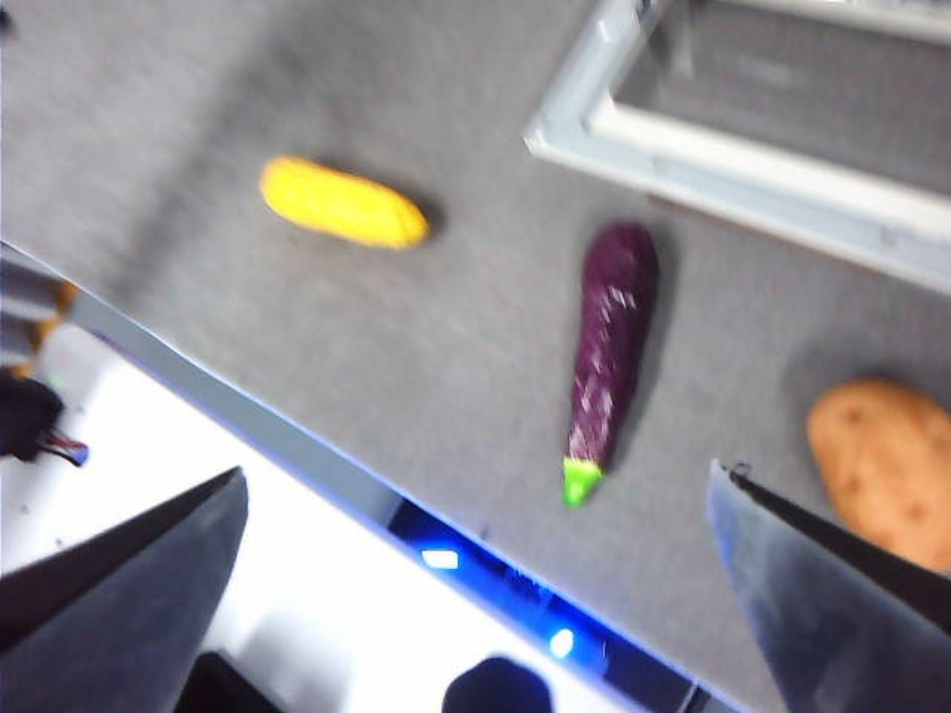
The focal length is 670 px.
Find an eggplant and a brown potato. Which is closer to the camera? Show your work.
Eggplant: at (621, 271), depth ≈ 37.6 cm
Brown potato: at (880, 437), depth ≈ 30.0 cm
Depths: 30.0 < 37.6
Closer: brown potato
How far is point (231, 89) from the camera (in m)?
0.563
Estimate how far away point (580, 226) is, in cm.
43.2
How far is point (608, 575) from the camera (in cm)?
38.2
